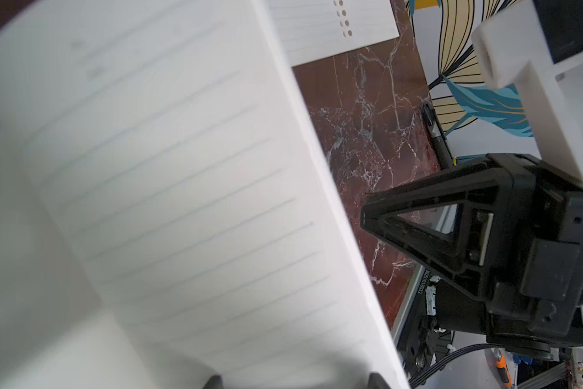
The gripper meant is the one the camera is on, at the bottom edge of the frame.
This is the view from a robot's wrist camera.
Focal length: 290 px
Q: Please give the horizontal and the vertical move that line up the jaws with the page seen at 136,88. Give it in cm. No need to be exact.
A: left: 3 centimeters, then up: 8 centimeters
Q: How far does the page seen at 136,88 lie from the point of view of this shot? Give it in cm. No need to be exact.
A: 6 centimeters
